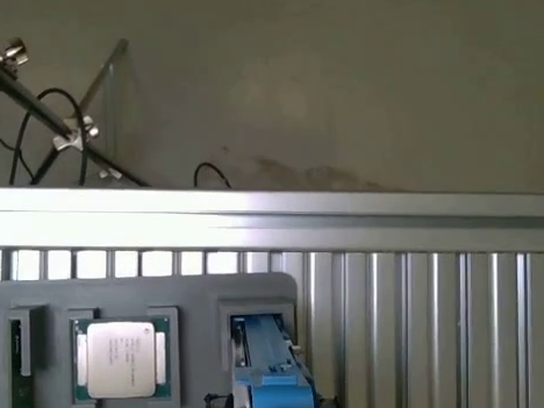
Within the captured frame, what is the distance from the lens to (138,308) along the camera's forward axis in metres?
0.259

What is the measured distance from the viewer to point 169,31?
117.1 centimetres

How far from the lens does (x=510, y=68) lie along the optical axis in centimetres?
130.2

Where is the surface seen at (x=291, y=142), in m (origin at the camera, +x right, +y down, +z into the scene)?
(0.047, -0.154, 1.181)

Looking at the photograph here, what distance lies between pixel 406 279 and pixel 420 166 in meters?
0.989

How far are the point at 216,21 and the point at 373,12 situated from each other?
418 millimetres

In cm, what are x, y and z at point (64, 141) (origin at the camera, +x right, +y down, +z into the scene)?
(-33.0, -10.0, 71.0)

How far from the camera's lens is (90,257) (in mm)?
267

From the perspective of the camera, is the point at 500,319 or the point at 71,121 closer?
the point at 500,319

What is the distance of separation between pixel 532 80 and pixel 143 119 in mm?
1037

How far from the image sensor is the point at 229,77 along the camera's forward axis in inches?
46.40

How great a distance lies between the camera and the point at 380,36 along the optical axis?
4.143ft

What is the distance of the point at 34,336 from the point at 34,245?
5.4 cm

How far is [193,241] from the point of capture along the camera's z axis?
27.6 centimetres

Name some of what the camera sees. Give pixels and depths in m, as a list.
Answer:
- square silver processor chip [121,360]: 0.242 m

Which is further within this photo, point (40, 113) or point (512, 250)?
point (40, 113)

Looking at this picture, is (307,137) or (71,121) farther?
(307,137)

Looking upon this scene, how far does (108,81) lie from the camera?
112.5cm
